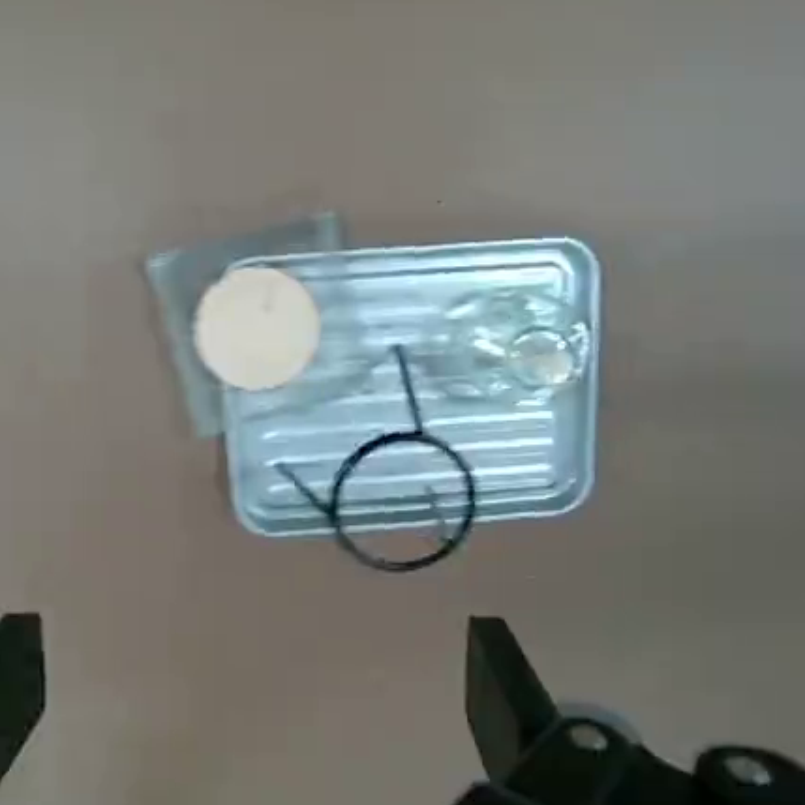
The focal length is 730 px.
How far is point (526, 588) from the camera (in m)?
0.552
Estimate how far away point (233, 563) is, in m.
0.539
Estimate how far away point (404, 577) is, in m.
0.546
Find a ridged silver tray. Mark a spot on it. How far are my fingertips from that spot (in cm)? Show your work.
Where the fingertips would meet: pixel (259, 627), depth ≈ 15.6 cm
Ridged silver tray: pixel (530, 451), depth ≈ 52.5 cm
Ahead = object depth - fingertip depth = 52.5 - 15.6 = 36.9 cm
Right of the fingertips ≈ 17.6 cm
Down from the fingertips ≈ -0.7 cm
Total distance = sqrt(ahead^2 + right^2 + down^2) = sqrt(36.9^2 + 17.6^2 + (-0.7)^2) = 40.9 cm
